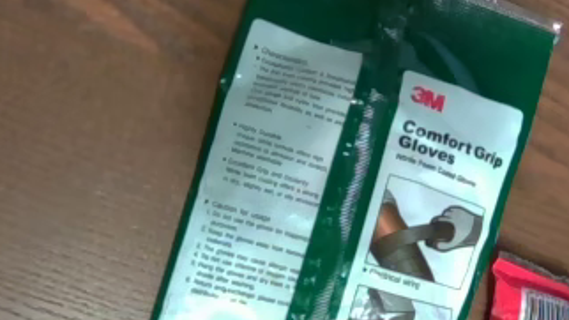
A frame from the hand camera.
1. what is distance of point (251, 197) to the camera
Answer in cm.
23.7
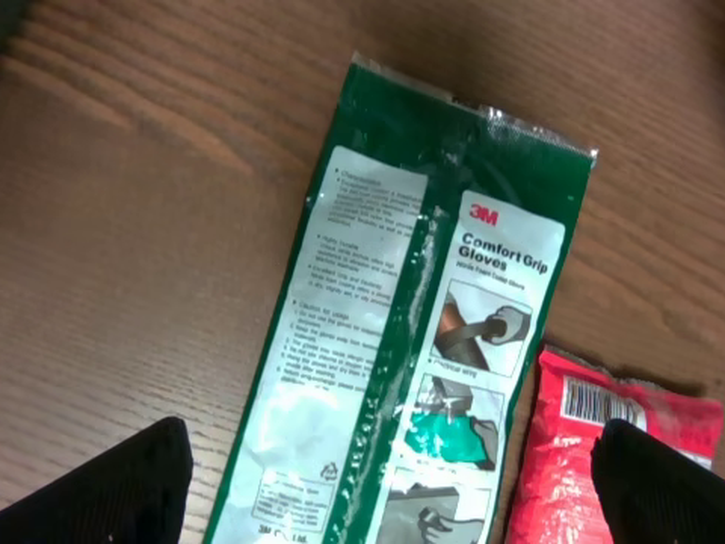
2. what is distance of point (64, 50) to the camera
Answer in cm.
24.1
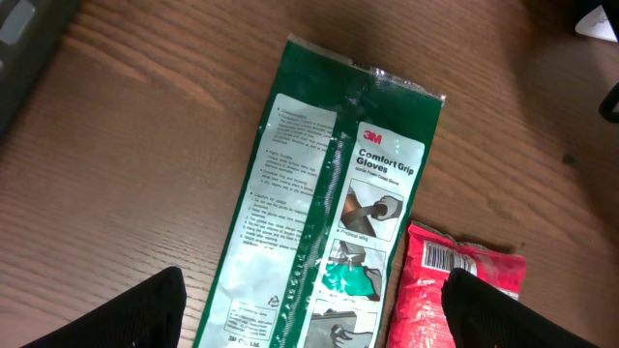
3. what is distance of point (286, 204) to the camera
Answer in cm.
23.7
